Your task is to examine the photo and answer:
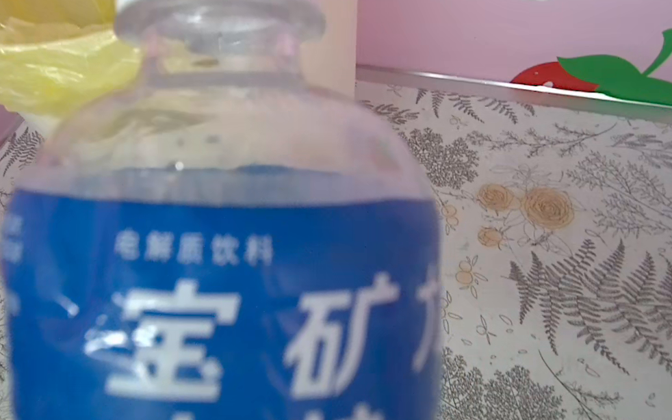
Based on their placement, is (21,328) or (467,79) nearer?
(21,328)

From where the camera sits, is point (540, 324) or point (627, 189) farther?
point (627, 189)

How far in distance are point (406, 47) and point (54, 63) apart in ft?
1.457

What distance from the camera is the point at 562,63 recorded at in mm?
518

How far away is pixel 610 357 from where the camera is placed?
0.397 m

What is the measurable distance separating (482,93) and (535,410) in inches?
11.48

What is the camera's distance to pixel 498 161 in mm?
485

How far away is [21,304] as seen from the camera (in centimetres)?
4.5

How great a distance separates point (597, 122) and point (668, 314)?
0.576ft

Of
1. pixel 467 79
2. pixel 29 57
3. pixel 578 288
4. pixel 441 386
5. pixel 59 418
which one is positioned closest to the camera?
pixel 59 418

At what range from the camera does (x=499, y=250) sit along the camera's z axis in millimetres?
441

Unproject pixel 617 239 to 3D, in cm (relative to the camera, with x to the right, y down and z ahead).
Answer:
(22.2, 1.9, 44.2)

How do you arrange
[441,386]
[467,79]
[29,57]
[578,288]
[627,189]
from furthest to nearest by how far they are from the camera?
[467,79] → [627,189] → [578,288] → [441,386] → [29,57]

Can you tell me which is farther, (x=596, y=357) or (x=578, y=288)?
(x=578, y=288)

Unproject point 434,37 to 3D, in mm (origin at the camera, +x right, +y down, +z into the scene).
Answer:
(104, -180, 528)

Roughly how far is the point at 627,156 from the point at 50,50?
0.486 metres

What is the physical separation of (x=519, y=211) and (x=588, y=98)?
16.5 centimetres

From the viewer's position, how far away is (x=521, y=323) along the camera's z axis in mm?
411

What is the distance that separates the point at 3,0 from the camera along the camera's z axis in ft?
0.824

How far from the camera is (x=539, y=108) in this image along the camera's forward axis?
0.515m

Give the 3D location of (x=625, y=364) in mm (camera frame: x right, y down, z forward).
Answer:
(199, 100, 395)

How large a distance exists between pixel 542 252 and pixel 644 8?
0.723ft

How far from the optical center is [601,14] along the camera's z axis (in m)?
0.466
